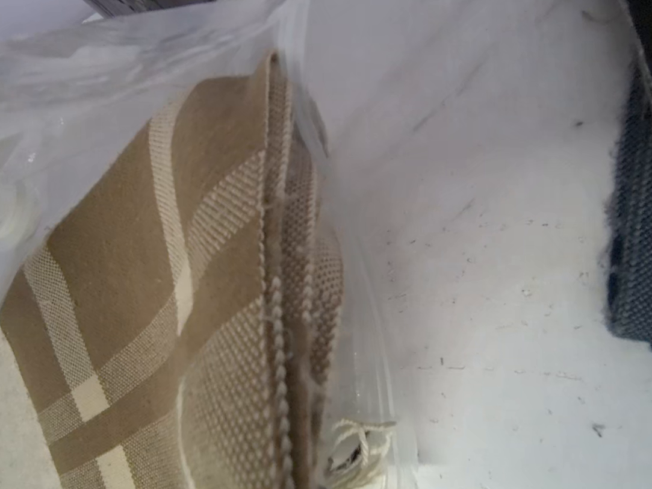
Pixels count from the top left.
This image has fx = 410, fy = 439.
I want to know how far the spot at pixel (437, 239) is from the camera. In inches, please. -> around 9.5 inches
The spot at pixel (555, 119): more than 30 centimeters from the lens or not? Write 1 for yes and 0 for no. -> 0
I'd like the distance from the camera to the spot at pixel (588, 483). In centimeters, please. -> around 20.1 centimeters
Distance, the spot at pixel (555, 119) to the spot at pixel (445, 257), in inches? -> around 3.2 inches
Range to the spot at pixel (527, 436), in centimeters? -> around 21.3 centimeters
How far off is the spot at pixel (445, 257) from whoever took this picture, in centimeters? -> around 23.8 centimeters
